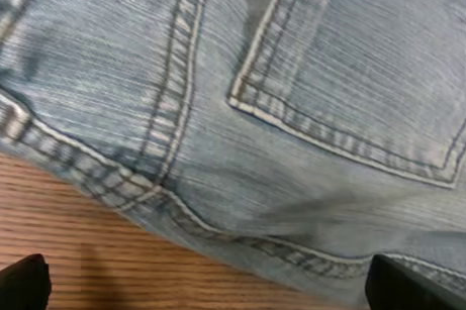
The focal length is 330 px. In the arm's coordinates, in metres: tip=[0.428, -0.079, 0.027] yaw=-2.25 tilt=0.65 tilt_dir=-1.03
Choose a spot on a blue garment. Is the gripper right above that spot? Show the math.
Blue garment: at (285, 110)
Where the gripper would land: (184, 252)
Gap right in the image: about 0.047 m
Gap up in the image: about 0.063 m
Image right, in the arm's axes = (cos(yaw), sin(yaw)) = (cos(-2.25), sin(-2.25)) = (-0.628, -0.778)
Image up, in the arm's axes = (-sin(yaw), cos(yaw)) = (0.778, -0.628)
Move = gap right * image right + gap up * image up = 0.047 * (-0.628, -0.778) + 0.063 * (0.778, -0.628) = (0.019, -0.076) m
New position = tip + move = (0.428, -0.079) + (0.019, -0.076) = (0.447, -0.155) m
Length of the move = sqrt(0.019^2 + (-0.076)^2) = 0.078 m
Lined up (within 0.02 m)? 0.078 >= 0.02, so no
